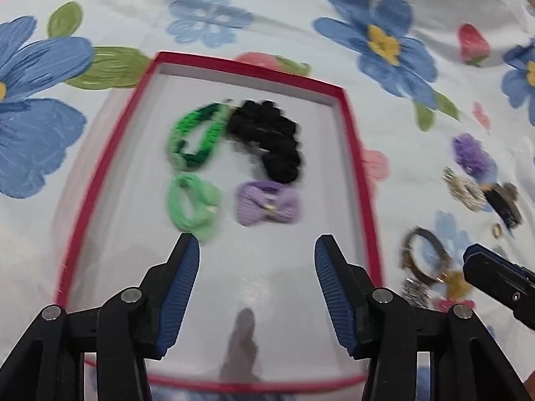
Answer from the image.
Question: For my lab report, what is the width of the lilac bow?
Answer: 3.2cm

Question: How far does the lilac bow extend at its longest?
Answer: 4.9cm

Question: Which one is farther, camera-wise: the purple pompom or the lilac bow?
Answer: the purple pompom

